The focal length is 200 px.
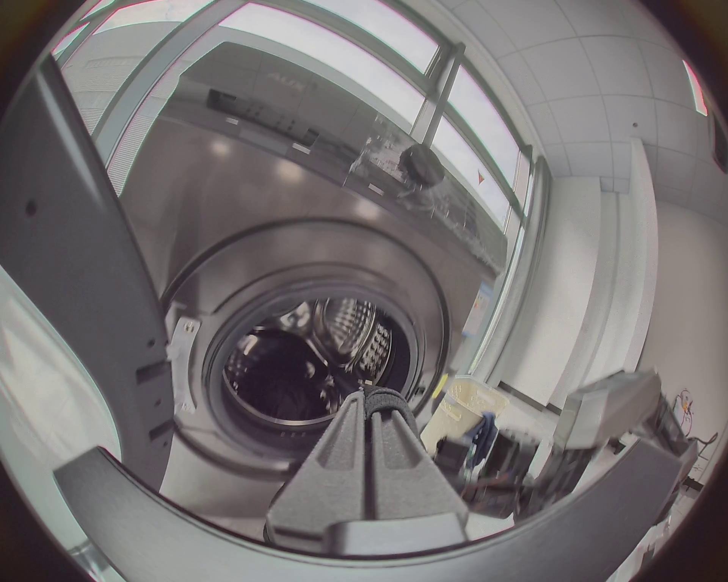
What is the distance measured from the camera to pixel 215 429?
19.3 cm

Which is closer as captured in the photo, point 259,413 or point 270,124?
point 270,124

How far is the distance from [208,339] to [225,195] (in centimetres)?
14.7

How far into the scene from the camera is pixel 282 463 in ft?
0.814

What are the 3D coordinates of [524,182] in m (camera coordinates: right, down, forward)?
(1.904, -1.282, 1.736)

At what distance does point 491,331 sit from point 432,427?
157.7cm

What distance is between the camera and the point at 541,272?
5.748 ft

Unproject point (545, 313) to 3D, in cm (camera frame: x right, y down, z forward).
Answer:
(194.8, 25.6, 164.4)

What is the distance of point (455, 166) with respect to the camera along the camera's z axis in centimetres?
123.4

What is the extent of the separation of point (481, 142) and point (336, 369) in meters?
1.951

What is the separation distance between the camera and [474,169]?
4.407ft

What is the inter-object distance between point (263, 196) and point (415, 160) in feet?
0.575

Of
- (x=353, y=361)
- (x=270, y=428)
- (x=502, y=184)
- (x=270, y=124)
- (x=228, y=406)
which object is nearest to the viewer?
(x=270, y=124)

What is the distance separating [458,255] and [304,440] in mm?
423

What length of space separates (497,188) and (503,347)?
5.304 ft

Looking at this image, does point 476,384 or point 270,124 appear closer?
point 270,124

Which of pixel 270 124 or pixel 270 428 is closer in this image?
pixel 270 124

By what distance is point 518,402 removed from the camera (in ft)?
5.210

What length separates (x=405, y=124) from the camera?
39.92 inches

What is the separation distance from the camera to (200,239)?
14.8 cm

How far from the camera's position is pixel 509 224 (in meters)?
1.719

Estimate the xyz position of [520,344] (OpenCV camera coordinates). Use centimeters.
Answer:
(172.5, 60.2, 177.7)

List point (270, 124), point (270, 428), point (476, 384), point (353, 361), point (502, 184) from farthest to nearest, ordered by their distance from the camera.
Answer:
point (502, 184) > point (476, 384) > point (353, 361) > point (270, 428) > point (270, 124)
